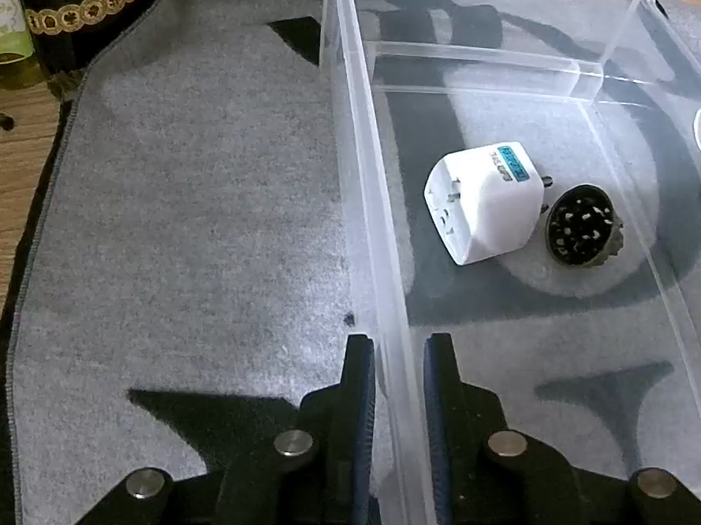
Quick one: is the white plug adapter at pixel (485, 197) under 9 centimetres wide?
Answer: yes
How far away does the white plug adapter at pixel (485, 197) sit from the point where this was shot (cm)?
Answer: 15.8 centimetres
